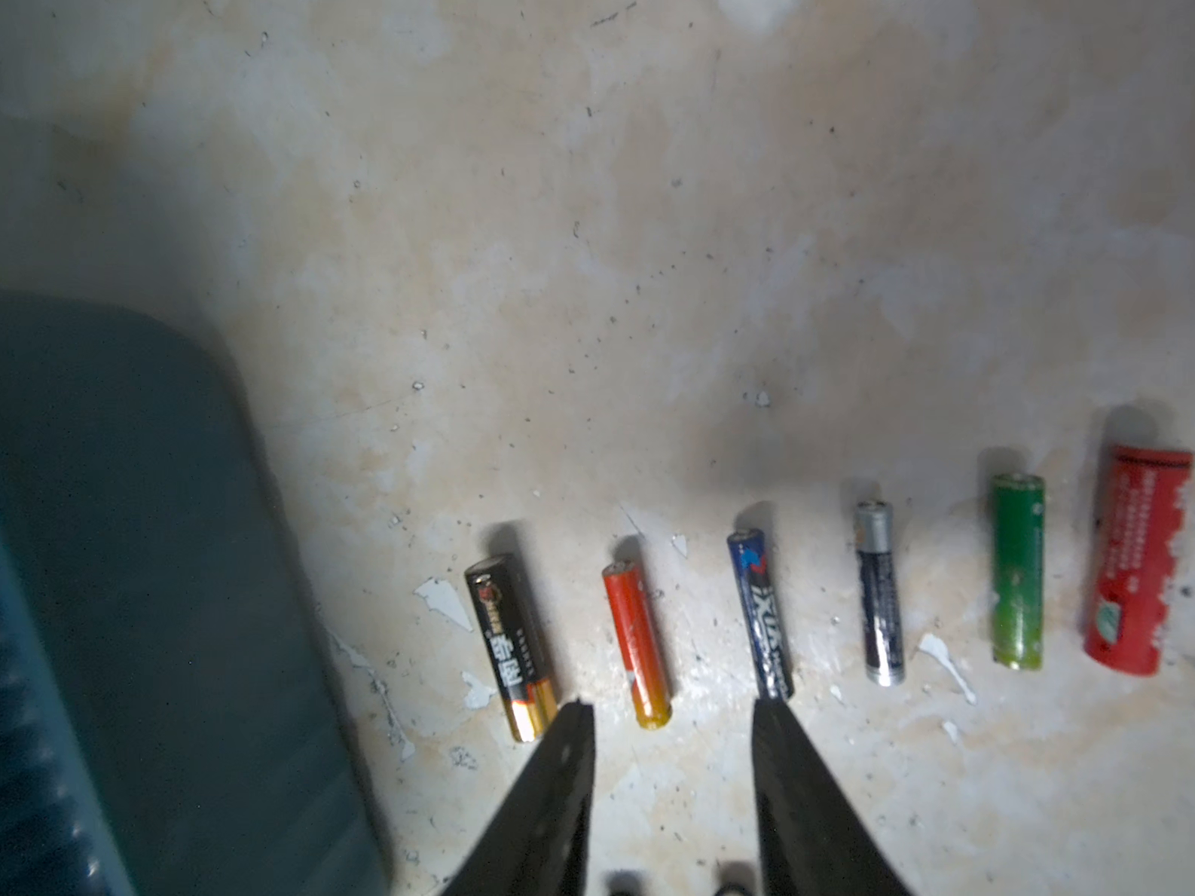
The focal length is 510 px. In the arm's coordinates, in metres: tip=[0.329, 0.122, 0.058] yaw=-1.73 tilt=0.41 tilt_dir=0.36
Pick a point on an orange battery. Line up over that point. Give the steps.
Orange battery: at (622, 573)
Spot straight below the gripper: (705, 617)
Error right in the image ≈ -0.021 m
Error up in the image ≈ 0.014 m
Image right, in the arm's axes = (cos(yaw), sin(yaw)) = (cos(-1.73), sin(-1.73)) = (-0.159, -0.987)
Image up, in the arm's axes = (-sin(yaw), cos(yaw)) = (0.987, -0.159)
Move = error right × image right + error up × image up = -0.021 × (-0.159, -0.987) + 0.014 × (0.987, -0.159) = (0.017, 0.019) m
New position = tip + move = (0.329, 0.122) + (0.017, 0.019) = (0.346, 0.141) m
Distance to move = √(0.017² + 0.019²) = 0.025 m
Lined up before the move (within 0.02 m)? 0.025 ≥ 0.02, so no
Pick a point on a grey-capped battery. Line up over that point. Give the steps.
Grey-capped battery: at (873, 513)
Spot straight below the gripper: (705, 617)
Error right in the image ≈ 0.040 m
Error up in the image ≈ 0.032 m
Image right, in the arm's axes = (cos(yaw), sin(yaw)) = (cos(-1.73), sin(-1.73)) = (-0.159, -0.987)
Image up, in the arm's axes = (-sin(yaw), cos(yaw)) = (0.987, -0.159)
Move = error right × image right + error up × image up = 0.040 × (-0.159, -0.987) + 0.032 × (0.987, -0.159) = (0.025, -0.045) m
New position = tip + move = (0.329, 0.122) + (0.025, -0.045) = (0.354, 0.077) m
Distance to move = √(0.025² + (-0.045)²) = 0.051 m
Lined up before the move (within 0.02 m)? 0.051 ≥ 0.02, so no
